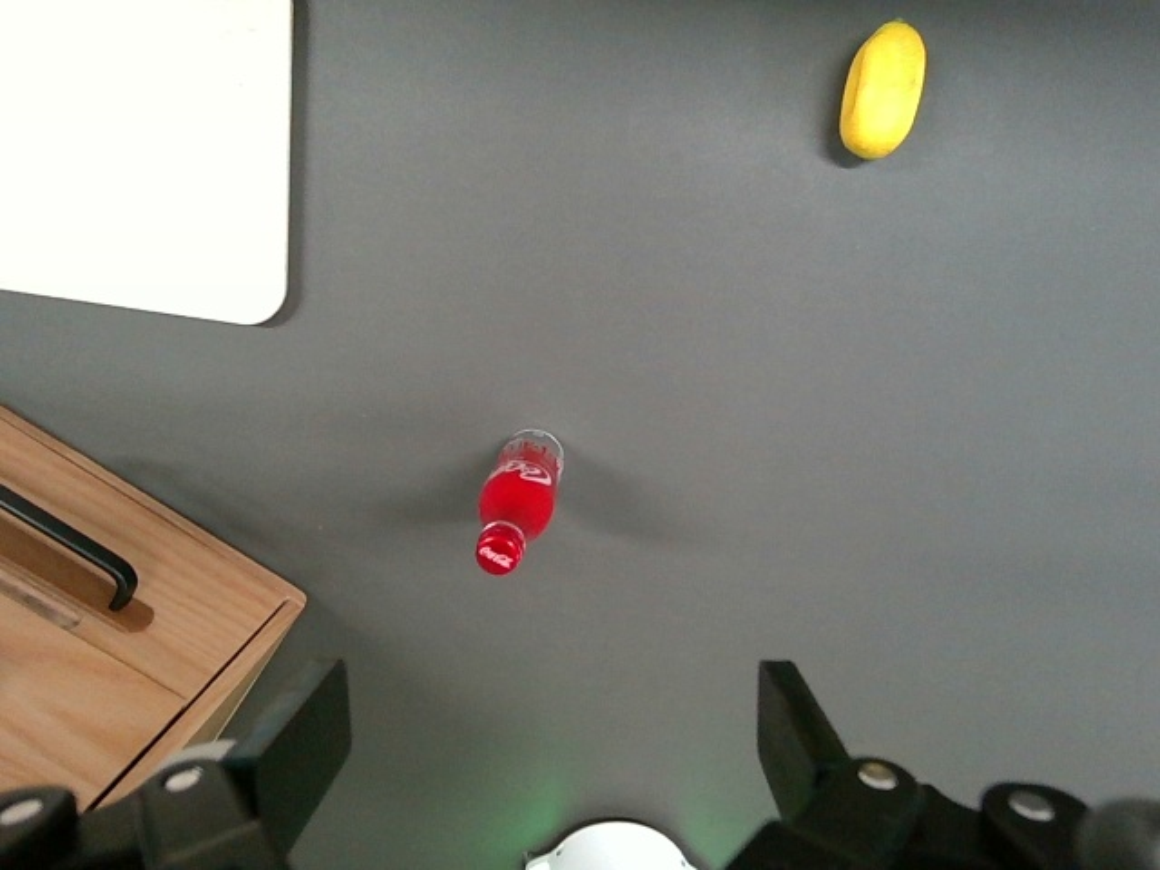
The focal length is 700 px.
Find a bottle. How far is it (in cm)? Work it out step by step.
Location: (517, 499)
Endpoints: (482, 490), (552, 514)
Apparent size = sqrt((552 - 482)^2 + (514 - 490)^2) = 74 px
True size ≈ 5.2 cm
Depth = focal length * true size / apparent size = 700 * 5.2 / 74 = 49.2 cm
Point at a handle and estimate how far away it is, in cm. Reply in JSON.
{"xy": [19, 506], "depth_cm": 49.1}
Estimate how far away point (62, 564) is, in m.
0.502
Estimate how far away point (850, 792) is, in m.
0.092
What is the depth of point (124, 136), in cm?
52.5
